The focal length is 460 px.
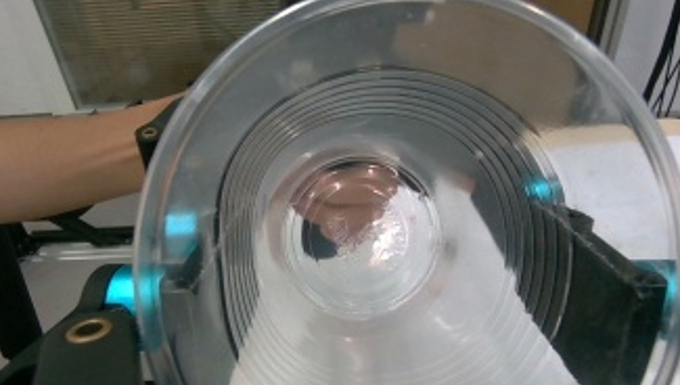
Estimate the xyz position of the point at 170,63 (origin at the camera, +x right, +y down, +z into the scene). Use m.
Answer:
(-0.861, -0.652, 2.339)

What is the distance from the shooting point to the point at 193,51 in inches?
90.76

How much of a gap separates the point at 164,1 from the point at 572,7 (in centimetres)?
177.7

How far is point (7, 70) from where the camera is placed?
2.404 m

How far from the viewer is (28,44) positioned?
2341 mm

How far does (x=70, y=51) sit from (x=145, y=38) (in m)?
0.411

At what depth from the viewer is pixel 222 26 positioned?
2244 mm

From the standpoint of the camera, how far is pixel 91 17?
2.249m

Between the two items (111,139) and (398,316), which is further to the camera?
(111,139)

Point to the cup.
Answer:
(400,222)

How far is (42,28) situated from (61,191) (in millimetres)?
2494

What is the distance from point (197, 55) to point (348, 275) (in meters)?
2.417

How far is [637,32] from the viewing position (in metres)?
1.866

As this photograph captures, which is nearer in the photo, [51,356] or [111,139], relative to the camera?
[51,356]

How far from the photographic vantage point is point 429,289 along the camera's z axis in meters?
0.110

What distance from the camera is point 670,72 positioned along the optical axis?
1172 millimetres

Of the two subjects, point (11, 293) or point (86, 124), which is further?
point (11, 293)

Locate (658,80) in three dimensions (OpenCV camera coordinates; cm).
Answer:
(82.2, -28.8, 117.9)
